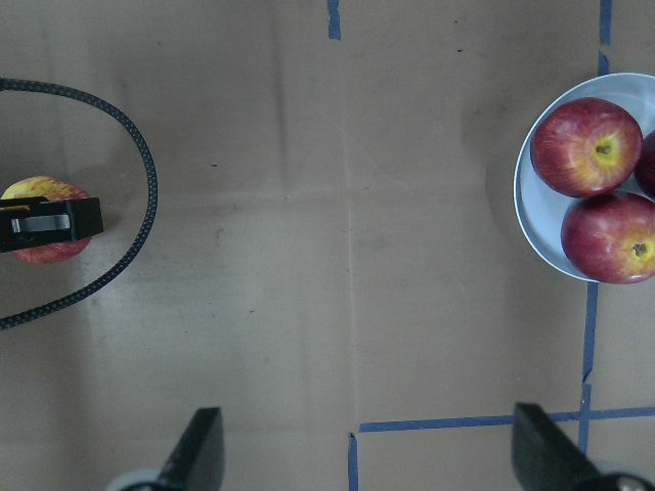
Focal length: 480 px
**Question:** to get to the apple at x=585, y=147, which way does the gripper go and how far on each axis
(in centimeters)
**Answer:** Reaching the apple at x=585, y=147 means the fingers travel 18.1 cm right, 11.2 cm up and 21.4 cm forward.

**Question:** vertical distance from gripper axis to the plate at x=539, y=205 (gripper frame) (centimeters)?
**Answer:** To line the gripper up with the plate in its own frame, it must move 6.7 cm up.

**Question:** How big is the sideways gap from the hand to the plate, and which way (centimeters)?
**Answer:** Measured left/right from the fingertips, the plate sits 17.6 cm right.

**Question:** How far does the hand have to reach forward to get level with the plate (centimeters)?
**Answer:** The remaining forward travel before the fingers are even with the plate is 28.1 cm.

